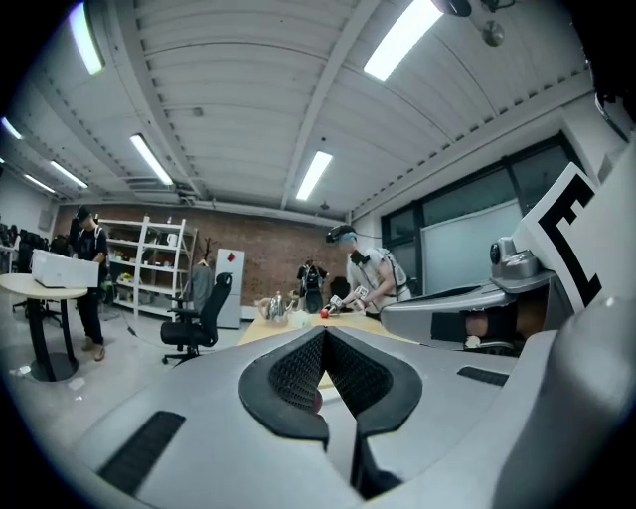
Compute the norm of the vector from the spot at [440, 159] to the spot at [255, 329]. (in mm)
approximately 2890 mm

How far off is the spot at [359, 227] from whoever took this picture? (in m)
approximately 3.779 m

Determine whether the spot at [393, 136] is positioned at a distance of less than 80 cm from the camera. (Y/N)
N

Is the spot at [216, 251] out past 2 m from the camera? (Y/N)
Y

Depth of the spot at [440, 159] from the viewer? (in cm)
approximately 161.5 cm

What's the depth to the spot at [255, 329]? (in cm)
approximately 85.1 cm

